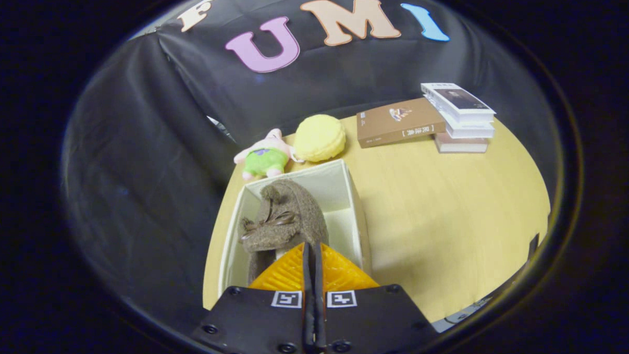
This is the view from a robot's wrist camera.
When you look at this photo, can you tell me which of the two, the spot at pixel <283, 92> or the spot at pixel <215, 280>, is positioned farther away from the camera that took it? The spot at pixel <283, 92>
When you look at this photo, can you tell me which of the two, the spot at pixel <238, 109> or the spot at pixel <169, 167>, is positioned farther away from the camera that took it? The spot at pixel <238, 109>
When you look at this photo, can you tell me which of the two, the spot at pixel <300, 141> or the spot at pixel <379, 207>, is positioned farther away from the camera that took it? The spot at pixel <300, 141>
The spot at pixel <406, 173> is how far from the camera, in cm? 39.1 cm
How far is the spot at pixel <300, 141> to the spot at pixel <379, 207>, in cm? 30.0 cm
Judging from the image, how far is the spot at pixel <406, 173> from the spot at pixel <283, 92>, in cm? 66.6 cm
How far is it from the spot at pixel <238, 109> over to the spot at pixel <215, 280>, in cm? 87.0 cm
